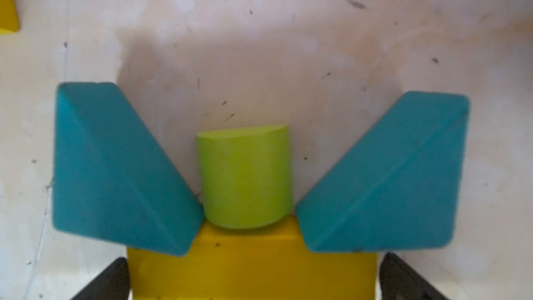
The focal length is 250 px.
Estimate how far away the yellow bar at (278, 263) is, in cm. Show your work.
Physical size ~ 8.9 cm
Edge pixels: (128, 266), (376, 262)
Apparent size = sqrt((376 - 128)**2 + (266 - 262)**2) = 248 px
Distance = focal length * physical size / apparent size = 250 * 8.9 / 248 = 9.0 cm
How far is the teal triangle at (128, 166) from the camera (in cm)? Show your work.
Physical size ~ 4.4 cm
Edge pixels: (126, 244), (131, 107)
Apparent size = sqrt((131 - 126)**2 + (244 - 107)**2) = 137 px
Distance = focal length * physical size / apparent size = 250 * 4.4 / 137 = 8.0 cm
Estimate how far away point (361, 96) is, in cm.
9.5
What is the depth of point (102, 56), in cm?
9.6
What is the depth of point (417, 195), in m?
0.070
